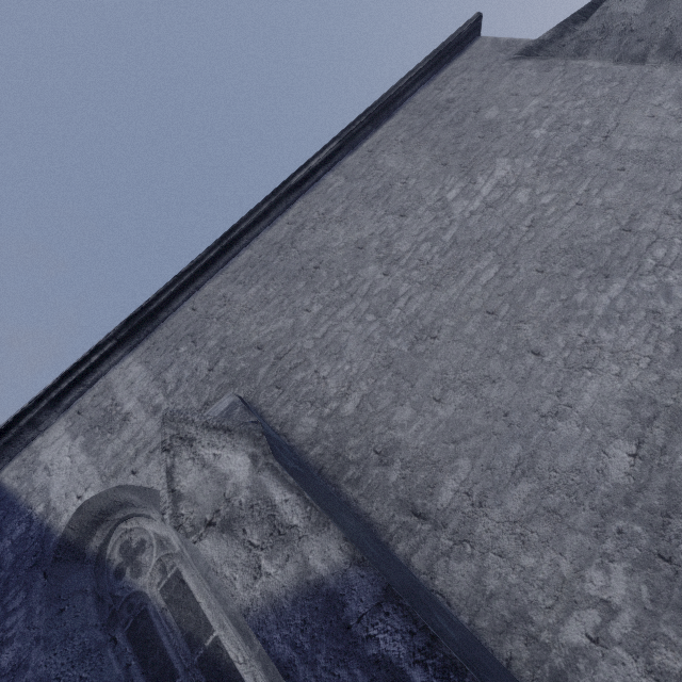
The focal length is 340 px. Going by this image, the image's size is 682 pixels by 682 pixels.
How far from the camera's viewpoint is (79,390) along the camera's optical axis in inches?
149

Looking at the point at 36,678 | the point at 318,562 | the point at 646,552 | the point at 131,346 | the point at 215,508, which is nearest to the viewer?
the point at 318,562

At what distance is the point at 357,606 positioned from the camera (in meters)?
1.33

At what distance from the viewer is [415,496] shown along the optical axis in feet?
8.31

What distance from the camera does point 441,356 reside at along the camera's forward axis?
9.95 ft

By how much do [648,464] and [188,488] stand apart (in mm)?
2907

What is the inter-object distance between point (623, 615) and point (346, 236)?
12.7 ft

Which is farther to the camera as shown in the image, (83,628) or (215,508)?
(83,628)

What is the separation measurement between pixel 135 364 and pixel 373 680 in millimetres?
3702

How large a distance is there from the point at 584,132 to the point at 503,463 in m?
4.02

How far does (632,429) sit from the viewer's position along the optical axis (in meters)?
2.42

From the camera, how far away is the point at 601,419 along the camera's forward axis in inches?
98.3

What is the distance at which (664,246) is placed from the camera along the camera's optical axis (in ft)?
10.0

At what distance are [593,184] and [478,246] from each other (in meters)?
1.39

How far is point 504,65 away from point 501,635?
6795mm

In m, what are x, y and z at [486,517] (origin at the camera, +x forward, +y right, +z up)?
(2.37, 1.01, -1.22)

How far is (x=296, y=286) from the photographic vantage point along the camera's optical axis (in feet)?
12.7

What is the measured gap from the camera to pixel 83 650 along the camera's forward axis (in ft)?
8.73

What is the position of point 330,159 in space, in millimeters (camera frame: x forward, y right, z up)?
(4766, -141, 2539)

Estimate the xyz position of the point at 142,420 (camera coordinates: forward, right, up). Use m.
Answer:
(3.45, -2.01, -0.80)

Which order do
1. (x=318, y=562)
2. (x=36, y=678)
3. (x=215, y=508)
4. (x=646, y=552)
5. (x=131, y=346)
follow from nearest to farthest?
(x=318, y=562)
(x=215, y=508)
(x=646, y=552)
(x=36, y=678)
(x=131, y=346)

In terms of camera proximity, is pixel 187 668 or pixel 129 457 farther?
pixel 129 457

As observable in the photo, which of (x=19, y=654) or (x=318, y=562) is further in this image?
(x=19, y=654)
